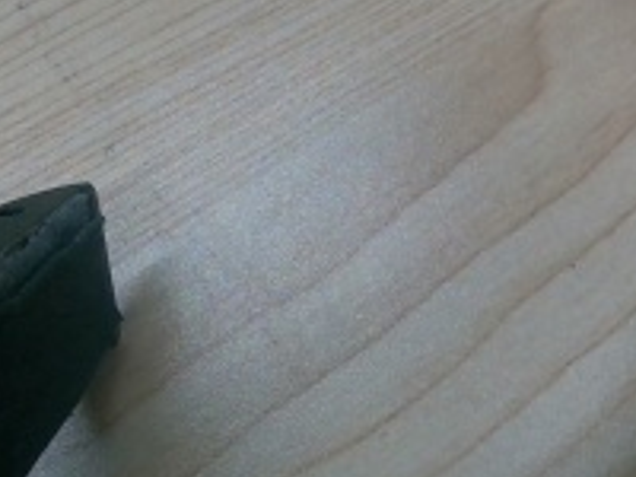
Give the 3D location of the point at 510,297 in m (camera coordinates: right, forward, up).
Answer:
(0.027, 0.094, -0.008)

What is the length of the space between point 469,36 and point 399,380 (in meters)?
0.057

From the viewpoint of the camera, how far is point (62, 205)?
0.267 feet

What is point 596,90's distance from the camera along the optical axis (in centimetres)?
10.5

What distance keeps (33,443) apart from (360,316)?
0.042 metres

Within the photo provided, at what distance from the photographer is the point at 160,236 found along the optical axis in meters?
0.103

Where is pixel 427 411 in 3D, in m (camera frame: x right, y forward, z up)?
(0.015, 0.090, -0.023)

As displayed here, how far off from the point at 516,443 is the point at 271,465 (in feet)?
0.104

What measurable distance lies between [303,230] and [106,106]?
3.8 centimetres

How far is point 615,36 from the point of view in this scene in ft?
0.356

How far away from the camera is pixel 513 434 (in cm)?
8.8

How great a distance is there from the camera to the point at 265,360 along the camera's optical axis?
95mm

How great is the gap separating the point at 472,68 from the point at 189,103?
0.045 metres

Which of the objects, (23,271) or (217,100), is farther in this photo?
(217,100)

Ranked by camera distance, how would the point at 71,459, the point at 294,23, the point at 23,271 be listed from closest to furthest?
the point at 23,271 < the point at 71,459 < the point at 294,23

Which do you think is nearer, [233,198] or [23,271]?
[23,271]

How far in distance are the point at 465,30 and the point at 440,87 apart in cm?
1.2

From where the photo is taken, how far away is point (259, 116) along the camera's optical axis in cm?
10.9

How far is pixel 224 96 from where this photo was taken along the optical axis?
0.111 metres

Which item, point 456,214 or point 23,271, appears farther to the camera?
point 456,214

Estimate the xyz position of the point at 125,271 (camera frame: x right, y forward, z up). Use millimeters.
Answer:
(-27, 102, -5)

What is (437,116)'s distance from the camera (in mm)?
106

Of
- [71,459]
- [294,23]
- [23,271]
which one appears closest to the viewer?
[23,271]
